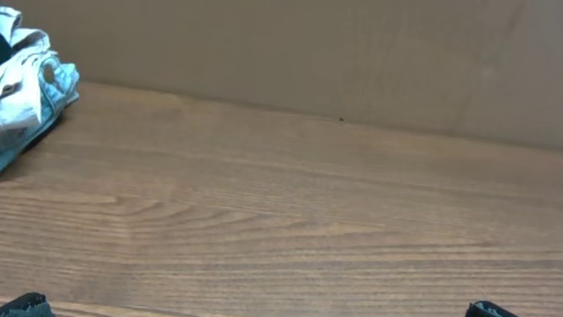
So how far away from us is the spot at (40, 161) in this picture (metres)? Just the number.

0.408

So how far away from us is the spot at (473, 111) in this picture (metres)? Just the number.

0.650

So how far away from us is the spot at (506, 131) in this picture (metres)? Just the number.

0.675

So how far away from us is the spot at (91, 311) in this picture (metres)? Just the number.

0.278

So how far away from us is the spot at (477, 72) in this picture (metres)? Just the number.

0.613

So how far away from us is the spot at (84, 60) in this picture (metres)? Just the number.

0.569

